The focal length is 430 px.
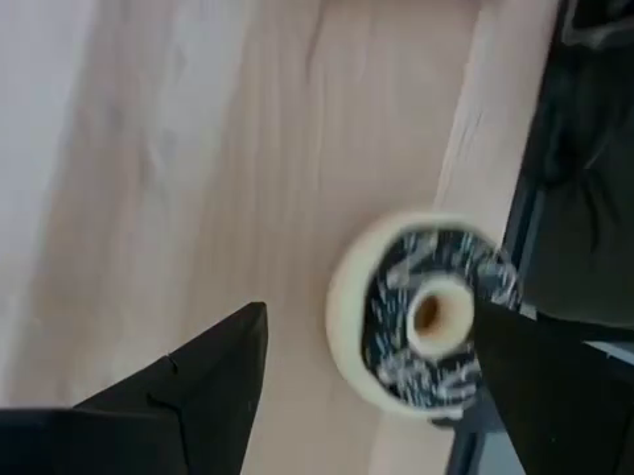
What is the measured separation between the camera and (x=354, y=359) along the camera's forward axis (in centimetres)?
15.1

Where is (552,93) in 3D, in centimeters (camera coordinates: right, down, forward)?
(11.4, -7.0, 20.2)

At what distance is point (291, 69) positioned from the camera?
161 millimetres

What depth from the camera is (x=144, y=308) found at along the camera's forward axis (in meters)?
0.150

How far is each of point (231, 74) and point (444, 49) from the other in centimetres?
9.4

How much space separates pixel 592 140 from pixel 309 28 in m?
0.143

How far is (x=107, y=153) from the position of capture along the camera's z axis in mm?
142

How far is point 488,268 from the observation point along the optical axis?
0.162 metres

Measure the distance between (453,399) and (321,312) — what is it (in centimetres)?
6.1

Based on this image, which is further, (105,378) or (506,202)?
(506,202)

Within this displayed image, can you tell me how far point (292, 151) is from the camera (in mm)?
164

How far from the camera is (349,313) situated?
150mm

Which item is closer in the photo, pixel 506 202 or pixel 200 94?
pixel 200 94

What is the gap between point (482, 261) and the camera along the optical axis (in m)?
0.160

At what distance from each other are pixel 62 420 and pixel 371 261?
0.394 feet

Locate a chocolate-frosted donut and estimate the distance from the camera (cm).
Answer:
(422,317), 15.9 cm

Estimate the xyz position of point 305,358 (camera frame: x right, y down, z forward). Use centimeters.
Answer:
(-0.4, 4.9, 17.3)

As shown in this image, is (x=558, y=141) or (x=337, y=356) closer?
(x=337, y=356)
